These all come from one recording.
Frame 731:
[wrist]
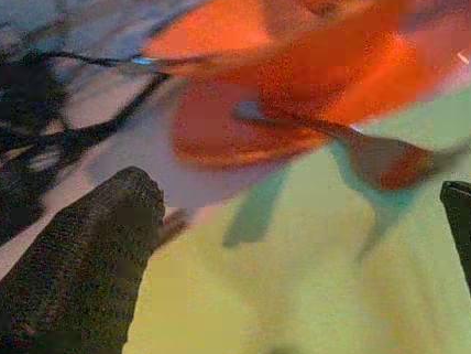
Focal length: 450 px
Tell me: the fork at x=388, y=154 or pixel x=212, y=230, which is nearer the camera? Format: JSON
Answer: {"result": "fork at x=388, y=154"}
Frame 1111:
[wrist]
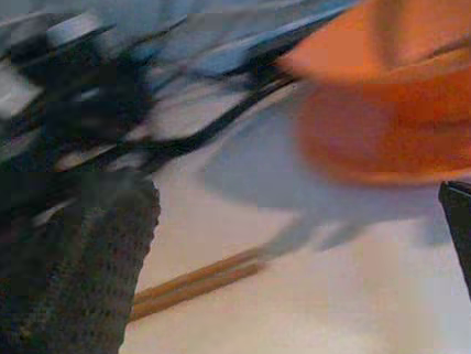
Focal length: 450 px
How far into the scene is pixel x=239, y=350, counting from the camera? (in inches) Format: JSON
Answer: {"result_in": 7.4}
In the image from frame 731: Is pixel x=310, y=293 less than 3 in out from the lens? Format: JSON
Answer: {"result": false}
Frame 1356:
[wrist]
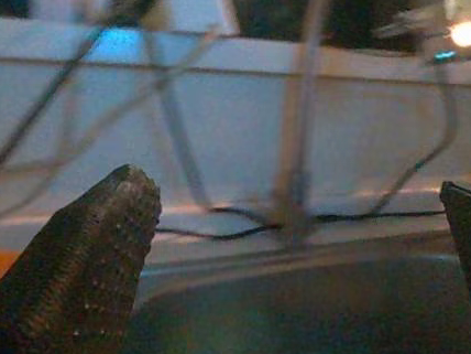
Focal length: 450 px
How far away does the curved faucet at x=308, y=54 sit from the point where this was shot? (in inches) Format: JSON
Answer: {"result_in": 18.9}
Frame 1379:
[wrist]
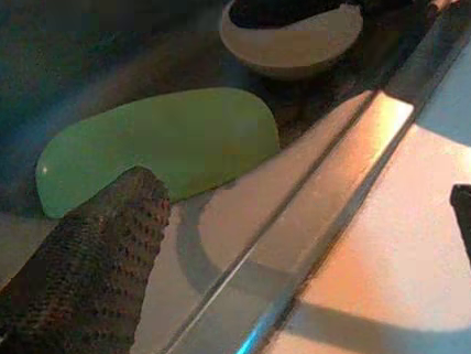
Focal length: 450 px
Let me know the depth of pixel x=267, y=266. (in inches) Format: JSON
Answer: {"result_in": 5.9}
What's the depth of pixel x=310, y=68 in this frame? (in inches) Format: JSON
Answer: {"result_in": 17.9}
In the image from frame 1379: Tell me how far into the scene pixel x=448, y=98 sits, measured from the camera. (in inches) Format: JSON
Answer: {"result_in": 7.6}
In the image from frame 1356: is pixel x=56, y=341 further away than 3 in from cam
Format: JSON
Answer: {"result": false}
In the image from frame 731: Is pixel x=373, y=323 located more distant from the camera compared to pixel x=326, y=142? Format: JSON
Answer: {"result": false}
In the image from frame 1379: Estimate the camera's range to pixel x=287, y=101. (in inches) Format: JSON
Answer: {"result_in": 18.5}
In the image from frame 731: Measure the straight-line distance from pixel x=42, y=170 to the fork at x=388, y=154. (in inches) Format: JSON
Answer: {"result_in": 12.1}
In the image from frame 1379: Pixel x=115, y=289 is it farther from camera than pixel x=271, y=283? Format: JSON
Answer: {"result": false}
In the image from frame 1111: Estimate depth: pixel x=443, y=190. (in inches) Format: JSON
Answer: {"result_in": 3.9}
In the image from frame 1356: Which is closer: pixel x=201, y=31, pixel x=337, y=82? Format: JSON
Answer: {"result": "pixel x=201, y=31"}
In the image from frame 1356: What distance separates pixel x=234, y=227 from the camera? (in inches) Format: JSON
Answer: {"result_in": 21.8}
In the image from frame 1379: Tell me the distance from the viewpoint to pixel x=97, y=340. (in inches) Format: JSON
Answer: {"result_in": 2.8}
